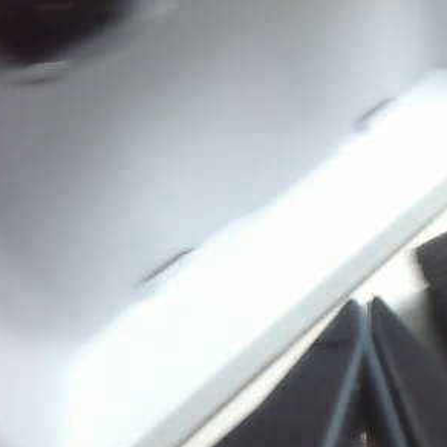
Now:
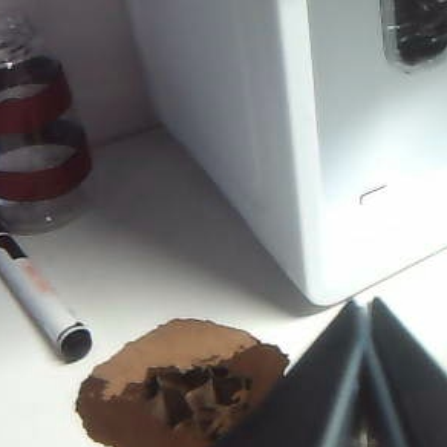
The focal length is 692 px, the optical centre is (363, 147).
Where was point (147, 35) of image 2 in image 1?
out of view
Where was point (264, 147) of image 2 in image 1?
out of view
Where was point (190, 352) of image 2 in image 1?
out of view
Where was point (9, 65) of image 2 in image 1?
out of view
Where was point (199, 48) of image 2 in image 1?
out of view
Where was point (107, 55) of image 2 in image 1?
out of view
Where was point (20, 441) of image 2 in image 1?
out of view
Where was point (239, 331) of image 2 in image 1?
out of view
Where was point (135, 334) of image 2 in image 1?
out of view
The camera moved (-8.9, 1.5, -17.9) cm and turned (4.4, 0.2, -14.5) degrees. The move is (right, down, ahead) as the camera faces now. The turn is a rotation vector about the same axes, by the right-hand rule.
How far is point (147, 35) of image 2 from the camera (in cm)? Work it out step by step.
Match in image 1: out of view, so can't triangulate
Depth by eye ~ 48.0 cm
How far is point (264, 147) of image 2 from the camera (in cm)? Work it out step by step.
Match in image 1: out of view, so can't triangulate
Depth by eye ~ 35.5 cm
